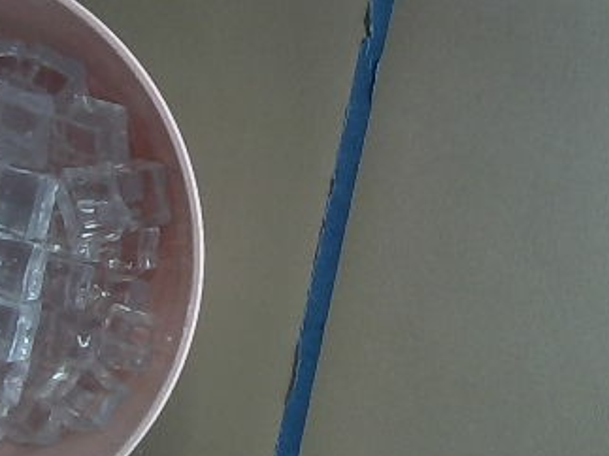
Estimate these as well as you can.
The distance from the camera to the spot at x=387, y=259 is 14.9 in.
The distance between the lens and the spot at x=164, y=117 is 11.1 in.
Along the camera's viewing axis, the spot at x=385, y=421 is 14.9 in out.
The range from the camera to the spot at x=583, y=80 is 14.9 in.
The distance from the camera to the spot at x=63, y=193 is 12.6 in.
